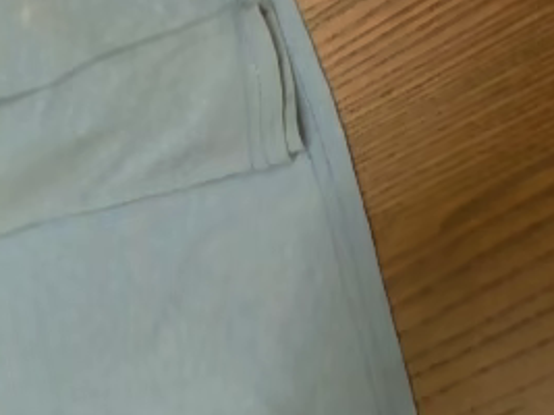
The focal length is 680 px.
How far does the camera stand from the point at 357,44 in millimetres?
269

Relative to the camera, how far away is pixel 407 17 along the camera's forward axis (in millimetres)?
266

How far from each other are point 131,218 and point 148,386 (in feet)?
0.252

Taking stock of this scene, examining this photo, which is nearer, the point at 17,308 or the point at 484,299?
the point at 484,299

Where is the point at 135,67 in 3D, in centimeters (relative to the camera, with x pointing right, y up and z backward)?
(-5.9, 5.8, -27.9)

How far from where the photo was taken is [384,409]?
0.287 metres

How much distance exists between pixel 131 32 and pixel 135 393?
0.521ft

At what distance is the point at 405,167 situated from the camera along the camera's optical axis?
274 millimetres

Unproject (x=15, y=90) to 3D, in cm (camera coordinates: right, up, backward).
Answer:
(-11.5, 5.2, -28.7)

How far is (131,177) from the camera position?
0.286 m

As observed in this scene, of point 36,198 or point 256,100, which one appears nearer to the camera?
point 256,100

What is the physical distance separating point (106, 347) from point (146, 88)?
11.7cm

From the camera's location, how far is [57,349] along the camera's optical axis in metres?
0.300

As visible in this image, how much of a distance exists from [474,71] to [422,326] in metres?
0.102

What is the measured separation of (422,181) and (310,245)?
5.1 centimetres

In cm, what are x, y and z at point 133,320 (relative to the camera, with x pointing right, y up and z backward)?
(-6.4, -5.1, -29.4)

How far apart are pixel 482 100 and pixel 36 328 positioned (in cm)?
21.4

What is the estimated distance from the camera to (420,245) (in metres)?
0.277

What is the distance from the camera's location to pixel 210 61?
0.273 meters

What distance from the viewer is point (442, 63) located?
267 mm
